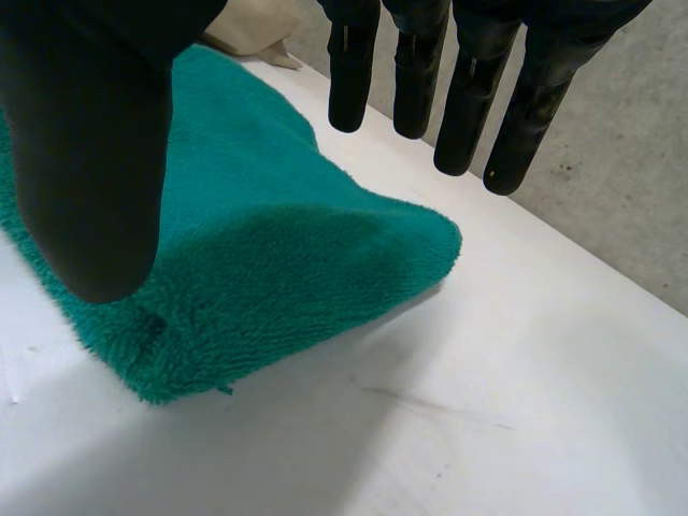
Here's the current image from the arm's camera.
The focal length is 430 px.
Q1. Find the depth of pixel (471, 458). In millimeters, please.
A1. Approx. 176 millimeters.

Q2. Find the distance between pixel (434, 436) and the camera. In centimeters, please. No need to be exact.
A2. Approx. 18 centimeters.

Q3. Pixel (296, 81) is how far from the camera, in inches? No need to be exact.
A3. Approx. 23 inches.

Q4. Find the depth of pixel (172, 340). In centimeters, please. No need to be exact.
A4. Approx. 14 centimeters.

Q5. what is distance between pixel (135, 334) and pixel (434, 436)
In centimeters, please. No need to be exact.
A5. Approx. 12 centimeters.

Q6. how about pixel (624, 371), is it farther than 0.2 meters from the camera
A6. Yes.

